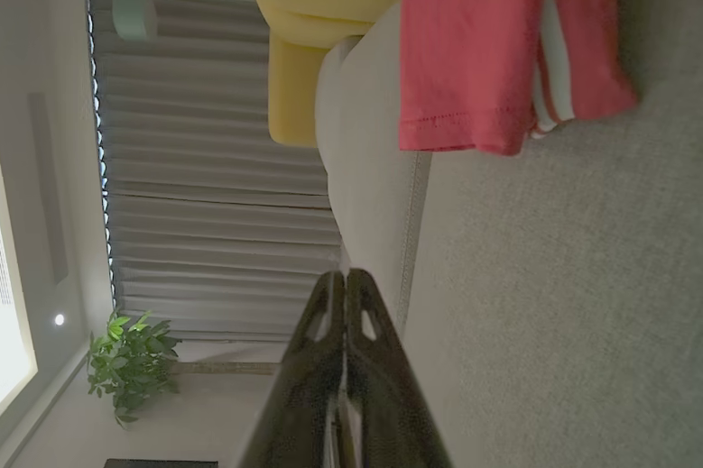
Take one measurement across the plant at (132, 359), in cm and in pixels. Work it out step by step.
Real size ≈ 73.5 cm
Opposite edges: (129, 422), (135, 323)
Size in pixels = √((135 − 129)² + (422 − 323)²) = 99 px
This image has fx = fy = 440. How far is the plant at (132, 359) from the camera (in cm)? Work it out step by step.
Distance from the camera = focal length × real size / size in pixels = 440 × 73.5 / 99 = 326.7 cm
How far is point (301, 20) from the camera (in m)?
1.532
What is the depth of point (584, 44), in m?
0.146
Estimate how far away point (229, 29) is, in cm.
335.4
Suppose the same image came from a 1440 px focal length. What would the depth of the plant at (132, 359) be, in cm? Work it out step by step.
Distance from the camera = focal length × real size / size in pixels = 1440 × 73.5 / 99 = 1069.1 cm
